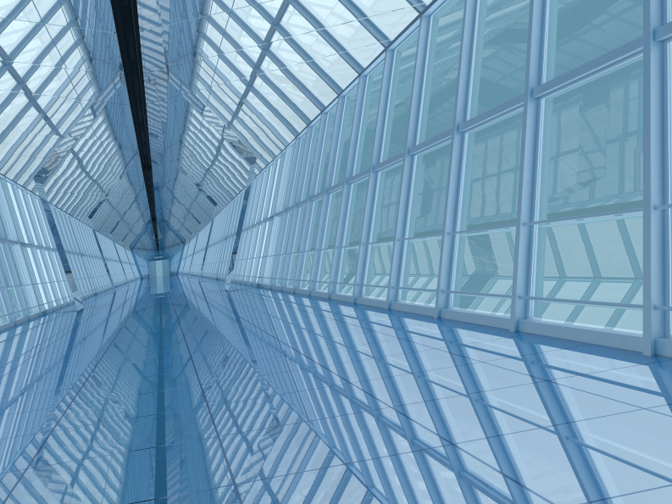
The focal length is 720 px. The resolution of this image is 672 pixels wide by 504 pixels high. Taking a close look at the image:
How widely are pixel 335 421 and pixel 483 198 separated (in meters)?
29.2

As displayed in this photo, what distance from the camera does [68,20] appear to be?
748 centimetres

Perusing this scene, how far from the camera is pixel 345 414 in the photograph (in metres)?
4.66

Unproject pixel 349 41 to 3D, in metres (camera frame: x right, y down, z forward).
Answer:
(0.26, -3.46, 11.86)

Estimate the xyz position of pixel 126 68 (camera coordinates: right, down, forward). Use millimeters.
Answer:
(-2974, -2500, 9847)

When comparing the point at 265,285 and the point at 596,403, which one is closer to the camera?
the point at 596,403

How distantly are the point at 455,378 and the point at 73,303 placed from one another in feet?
68.0

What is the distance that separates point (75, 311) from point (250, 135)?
8500mm

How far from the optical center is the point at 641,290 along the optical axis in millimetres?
40526

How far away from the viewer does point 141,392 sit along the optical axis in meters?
6.33

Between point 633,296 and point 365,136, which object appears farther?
point 633,296

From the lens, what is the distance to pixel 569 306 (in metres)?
36.8

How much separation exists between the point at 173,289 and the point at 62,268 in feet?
36.6

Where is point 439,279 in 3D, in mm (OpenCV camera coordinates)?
(1244, 296, 9279)

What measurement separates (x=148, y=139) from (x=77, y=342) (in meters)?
5.49

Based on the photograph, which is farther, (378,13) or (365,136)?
(365,136)

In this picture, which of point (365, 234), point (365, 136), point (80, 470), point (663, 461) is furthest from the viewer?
point (365, 136)

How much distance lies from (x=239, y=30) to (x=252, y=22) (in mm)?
260

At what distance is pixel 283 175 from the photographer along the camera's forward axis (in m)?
25.1

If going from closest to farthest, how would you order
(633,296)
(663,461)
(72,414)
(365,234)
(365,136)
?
(663,461) < (72,414) < (365,234) < (365,136) < (633,296)

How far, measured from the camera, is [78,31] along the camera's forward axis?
7.85 m

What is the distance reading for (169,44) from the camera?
8.74 m

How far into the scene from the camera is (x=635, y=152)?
41794 mm
